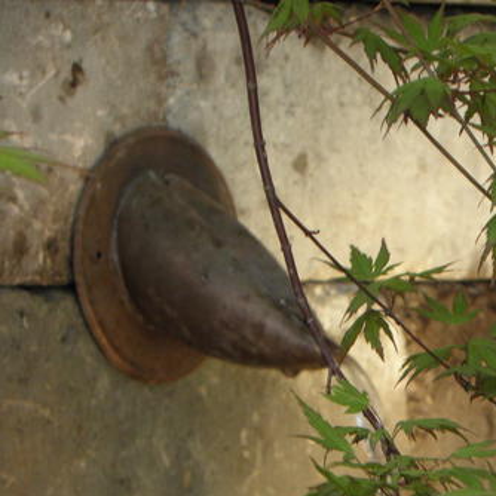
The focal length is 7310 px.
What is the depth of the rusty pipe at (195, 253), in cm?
505.4
